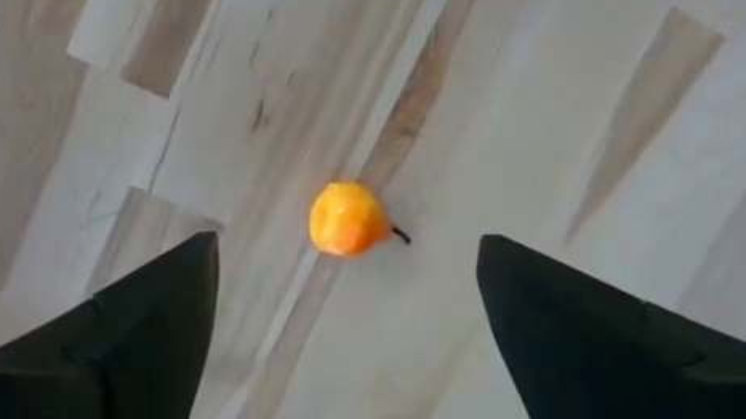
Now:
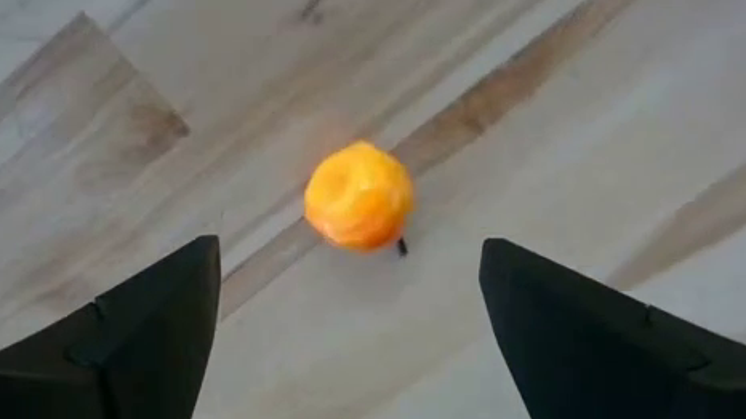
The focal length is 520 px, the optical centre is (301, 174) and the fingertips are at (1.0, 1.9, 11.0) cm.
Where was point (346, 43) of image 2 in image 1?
[291, 126]
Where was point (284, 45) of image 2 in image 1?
[253, 148]
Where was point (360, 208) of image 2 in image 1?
[342, 225]
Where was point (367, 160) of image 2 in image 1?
[337, 193]
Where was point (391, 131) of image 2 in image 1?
[353, 164]
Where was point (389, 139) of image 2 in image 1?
[353, 170]
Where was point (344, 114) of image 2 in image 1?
[316, 168]
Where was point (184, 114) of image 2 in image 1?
[216, 216]
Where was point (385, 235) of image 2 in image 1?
[367, 236]
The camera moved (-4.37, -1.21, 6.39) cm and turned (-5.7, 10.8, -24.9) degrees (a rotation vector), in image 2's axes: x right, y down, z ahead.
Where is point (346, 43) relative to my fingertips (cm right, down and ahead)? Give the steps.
In image 1: (291, 126)
Lens distortion: small
With the camera's turn undone = (291, 126) rotated by (5.7, -10.8, 24.9) degrees = (227, 52)
Parallax in x = 227 - 346 = -119 px
Pixels from centre = 227 - 301 = -74 px
Depth = (focal length * move right - pixels from centre * move ahead) / parallax = (520 * (-4.37) - (-74) * 6.39) / (-119) = (-2272.4 - (-472.86)) / (-119) = -1799.54 / (-119) = 15.1 cm
Right of the camera = (x - centre x) * depth / focal length = (346 - 301) * 15.1 / 520 = 1.3 cm
Down from the camera = (y - centre y) * depth / focal length = (43 - 174) * 15.1 / 520 = -3.8 cm
From the fingertips = (right, down, depth) - fingertips = (1.3, -3.8, 15.1) - (1.0, 1.9, 11.0) = (0.3, -5.7, 4.1) cm
Would the fingertips close on that exact spot? no
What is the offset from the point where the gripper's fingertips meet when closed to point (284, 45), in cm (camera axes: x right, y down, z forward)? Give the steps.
In image 1: (253, 148)
Lens distortion: small
With the camera's turn undone = (253, 148) rotated by (5.7, -10.8, 24.9) degrees = (181, 55)
Parallax in x = 181 - 284 = -103 px
Pixels from centre = 181 - 301 = -120 px
Depth = (focal length * move right - pixels from centre * move ahead) / parallax = (520 * (-4.37) - (-120) * 6.39) / (-103) = (-2272.4 - (-766.8)) / (-103) = -1505.6 / (-103) = 14.6 cm
Right of the camera = (x - centre x) * depth / focal length = (284 - 301) * 14.6 / 520 = -0.5 cm
Down from the camera = (y - centre y) * depth / focal length = (45 - 174) * 14.6 / 520 = -3.6 cm
From the fingertips = (right, down, depth) - fingertips = (-0.5, -3.6, 14.6) - (1.0, 1.9, 11.0) = (-1.5, -5.5, 3.6) cm
Would the fingertips close on that exact spot? no
